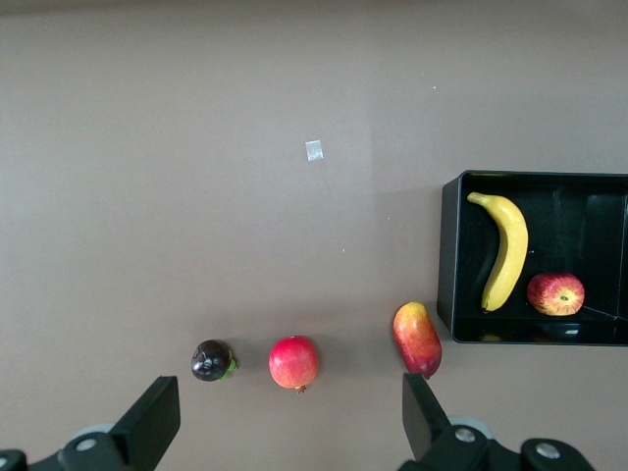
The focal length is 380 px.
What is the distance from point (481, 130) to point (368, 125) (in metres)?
0.18

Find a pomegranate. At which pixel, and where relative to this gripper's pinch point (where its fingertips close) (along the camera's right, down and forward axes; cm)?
[292,362], offset (-2.6, 12.1, 40.3)

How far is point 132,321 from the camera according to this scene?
632 mm

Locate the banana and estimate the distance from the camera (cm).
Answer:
[505,250], 58.7 cm

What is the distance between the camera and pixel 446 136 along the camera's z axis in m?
0.61

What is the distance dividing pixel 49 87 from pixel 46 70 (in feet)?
0.09

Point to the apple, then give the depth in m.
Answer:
(556, 292), 0.562 m

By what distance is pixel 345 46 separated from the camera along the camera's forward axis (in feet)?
1.95

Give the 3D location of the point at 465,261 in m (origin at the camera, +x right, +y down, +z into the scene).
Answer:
(0.243, 0.036, 0.621)

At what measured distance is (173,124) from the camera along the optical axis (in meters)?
0.61

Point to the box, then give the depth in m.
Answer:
(450, 255), 0.551 m

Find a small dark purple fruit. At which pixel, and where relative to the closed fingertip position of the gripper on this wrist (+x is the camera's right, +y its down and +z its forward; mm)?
(213,360), offset (-149, 123, 418)

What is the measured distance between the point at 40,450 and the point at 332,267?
0.59 metres

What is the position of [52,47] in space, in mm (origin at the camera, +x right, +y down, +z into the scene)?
(-420, -306, 600)

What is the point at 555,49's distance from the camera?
23.37 inches

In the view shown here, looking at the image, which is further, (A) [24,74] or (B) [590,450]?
(B) [590,450]

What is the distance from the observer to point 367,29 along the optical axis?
1.946 feet

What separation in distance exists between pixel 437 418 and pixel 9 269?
750 mm

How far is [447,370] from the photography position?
0.63 m

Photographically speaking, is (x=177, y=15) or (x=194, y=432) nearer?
(x=177, y=15)

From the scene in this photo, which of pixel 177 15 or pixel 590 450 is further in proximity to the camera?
pixel 590 450

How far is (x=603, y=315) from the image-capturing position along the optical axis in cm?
62.5
